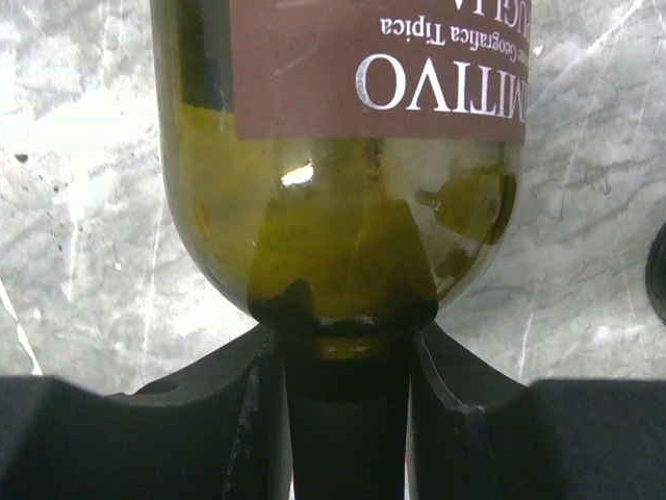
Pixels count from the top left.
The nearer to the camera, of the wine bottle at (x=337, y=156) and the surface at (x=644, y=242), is the wine bottle at (x=337, y=156).
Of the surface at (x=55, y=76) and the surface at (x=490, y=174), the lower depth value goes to the surface at (x=490, y=174).
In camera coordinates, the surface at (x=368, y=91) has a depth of 79 millimeters.
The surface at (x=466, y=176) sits 88 millimeters from the camera.
